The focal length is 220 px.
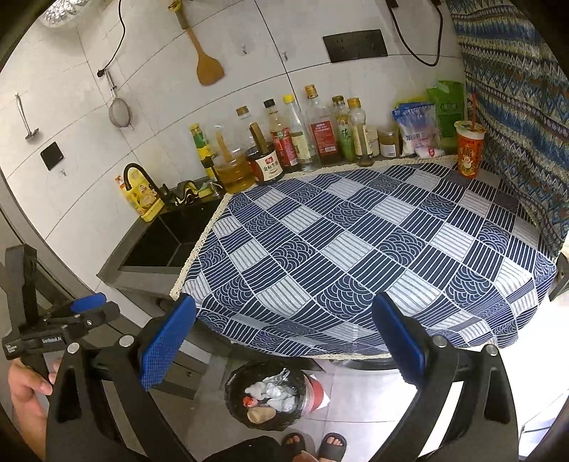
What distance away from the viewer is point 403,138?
52.6 cm

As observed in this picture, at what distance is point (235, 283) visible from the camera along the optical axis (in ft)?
1.407

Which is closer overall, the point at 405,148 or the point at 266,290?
the point at 266,290

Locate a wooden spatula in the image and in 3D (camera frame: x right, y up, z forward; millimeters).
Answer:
(208, 64), at (-236, 551, 513)

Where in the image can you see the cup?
(470, 149)

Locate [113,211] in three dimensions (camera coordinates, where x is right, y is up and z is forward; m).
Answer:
(-0.728, 0.103, 0.739)

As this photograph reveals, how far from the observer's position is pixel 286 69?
50.9cm

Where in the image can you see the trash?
[272,393]

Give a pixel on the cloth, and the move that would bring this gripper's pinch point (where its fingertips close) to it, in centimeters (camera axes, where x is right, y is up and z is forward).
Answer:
(373,249), offset (16.7, 1.2, 24.6)

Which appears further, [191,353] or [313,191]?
[191,353]

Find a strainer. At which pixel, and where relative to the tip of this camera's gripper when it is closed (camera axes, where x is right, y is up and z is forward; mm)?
[119,110], offset (-686, 565, 486)

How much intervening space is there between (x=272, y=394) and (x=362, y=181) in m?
0.691

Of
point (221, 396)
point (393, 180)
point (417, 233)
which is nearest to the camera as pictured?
point (417, 233)

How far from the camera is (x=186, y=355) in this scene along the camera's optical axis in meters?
1.022

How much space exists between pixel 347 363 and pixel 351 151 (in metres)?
0.697

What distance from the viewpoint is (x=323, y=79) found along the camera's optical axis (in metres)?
0.510

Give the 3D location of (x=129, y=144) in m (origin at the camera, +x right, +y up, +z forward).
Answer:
(-0.728, 0.438, 0.790)

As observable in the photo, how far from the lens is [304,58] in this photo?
473 mm

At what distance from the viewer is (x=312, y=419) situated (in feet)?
2.587

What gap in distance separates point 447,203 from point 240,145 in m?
0.618

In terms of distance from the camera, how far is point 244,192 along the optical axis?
0.700m

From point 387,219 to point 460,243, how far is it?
0.162 m
